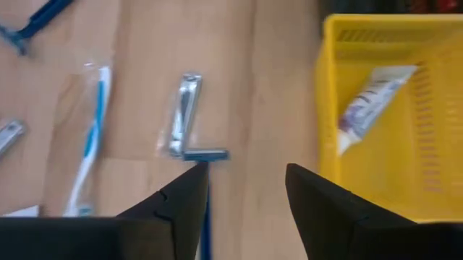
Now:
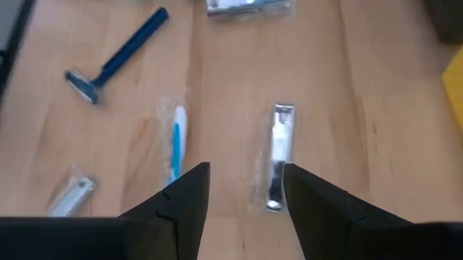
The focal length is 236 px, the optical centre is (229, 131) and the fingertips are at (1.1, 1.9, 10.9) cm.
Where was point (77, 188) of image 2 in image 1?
[6, 130]
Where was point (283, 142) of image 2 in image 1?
[188, 105]
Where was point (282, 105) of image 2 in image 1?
[191, 75]
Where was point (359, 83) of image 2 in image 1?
[257, 63]
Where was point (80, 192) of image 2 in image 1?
[10, 134]
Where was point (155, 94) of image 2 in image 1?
[84, 53]
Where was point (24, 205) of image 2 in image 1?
out of view
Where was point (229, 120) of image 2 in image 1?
[147, 84]
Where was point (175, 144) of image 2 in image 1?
[99, 100]
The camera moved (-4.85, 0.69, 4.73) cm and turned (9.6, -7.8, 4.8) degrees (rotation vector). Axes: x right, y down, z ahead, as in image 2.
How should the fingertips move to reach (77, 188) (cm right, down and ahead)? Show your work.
Match in image 1: (6, 130)
Lens distortion: small
Corrected for the turn = (6, 130) rotated by (-9.6, 7.8, -4.8) degrees = (59, 184)
Shift in x = 59 − 77 = -18 px
Pixels from centre = 59 − 229 = -170 px
Depth = (focal length × move right − pixels from centre × move ahead) / shift = (236 × (-4.85) − (-170) × 4.73) / (-18) = (-1144.6 − (-804.1)) / (-18) = -340.5 / (-18) = 18.9 cm
Right of the camera ≈ -12.4 cm
Down from the camera ≈ 4.6 cm
Offset = (right, down, depth) − fingertips = (-12.4, 4.6, 18.9) − (1.1, 1.9, 10.9) = (-13.5, 2.7, 8.0) cm
Is that point where the fingertips would close? no
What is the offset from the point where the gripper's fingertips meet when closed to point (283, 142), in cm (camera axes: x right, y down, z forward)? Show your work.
Match in image 1: (188, 105)
Lens distortion: small
Corrected for the turn = (188, 105) rotated by (-9.6, 7.8, -4.8) degrees = (220, 147)
Shift in x = 220 − 283 = -63 px
Pixels from centre = 220 − 229 = -9 px
Depth = (focal length × move right − pixels from centre × move ahead) / shift = (236 × (-4.85) − (-9) × 4.73) / (-63) = (-1144.6 − (-42.57)) / (-63) = -1102.03 / (-63) = 17.5 cm
Right of the camera = (x − centre x) × depth / focal length = (283 − 229) × 17.5 / 236 = 4.0 cm
Down from the camera = (y − centre y) × depth / focal length = (142 − 131) × 17.5 / 236 = 0.8 cm
Offset = (right, down, depth) − fingertips = (4.0, 0.8, 17.5) − (1.1, 1.9, 10.9) = (2.9, -1.1, 6.6) cm
Is that point where the fingertips would close? no
